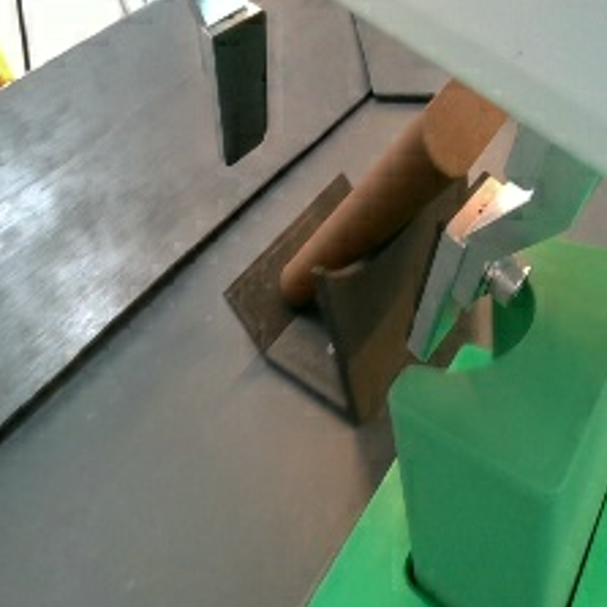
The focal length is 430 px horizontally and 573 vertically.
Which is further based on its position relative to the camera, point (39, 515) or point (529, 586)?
point (39, 515)

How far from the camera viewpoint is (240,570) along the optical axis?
0.194 meters

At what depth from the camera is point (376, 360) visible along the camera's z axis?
0.726ft

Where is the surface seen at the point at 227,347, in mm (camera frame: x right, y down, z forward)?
(-54, 23, 300)

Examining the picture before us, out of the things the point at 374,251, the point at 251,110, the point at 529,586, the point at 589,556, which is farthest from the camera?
the point at 374,251

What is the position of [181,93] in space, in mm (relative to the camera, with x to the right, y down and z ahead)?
(-124, -159, 429)

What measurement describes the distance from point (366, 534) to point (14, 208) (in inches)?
14.23

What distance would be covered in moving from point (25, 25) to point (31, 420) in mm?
348

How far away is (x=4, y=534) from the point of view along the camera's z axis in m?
0.253

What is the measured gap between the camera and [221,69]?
0.153m

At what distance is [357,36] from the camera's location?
1.727 ft

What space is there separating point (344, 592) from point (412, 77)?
1.416 ft

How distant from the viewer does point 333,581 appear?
127 millimetres

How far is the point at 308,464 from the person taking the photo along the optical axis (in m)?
0.219

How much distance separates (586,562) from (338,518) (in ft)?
0.344

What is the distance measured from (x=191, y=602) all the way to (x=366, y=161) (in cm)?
32.0

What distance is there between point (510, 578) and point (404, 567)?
41mm

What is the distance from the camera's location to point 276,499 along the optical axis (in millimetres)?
212

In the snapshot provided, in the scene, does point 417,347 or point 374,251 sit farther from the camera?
point 374,251

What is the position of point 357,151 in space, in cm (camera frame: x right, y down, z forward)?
(5.5, -11.5, 43.1)

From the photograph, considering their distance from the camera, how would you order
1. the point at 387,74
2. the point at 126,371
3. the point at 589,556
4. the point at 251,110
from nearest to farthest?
the point at 589,556
the point at 251,110
the point at 126,371
the point at 387,74

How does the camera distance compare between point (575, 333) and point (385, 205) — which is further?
point (385, 205)

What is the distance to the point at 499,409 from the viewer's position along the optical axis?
0.090 metres
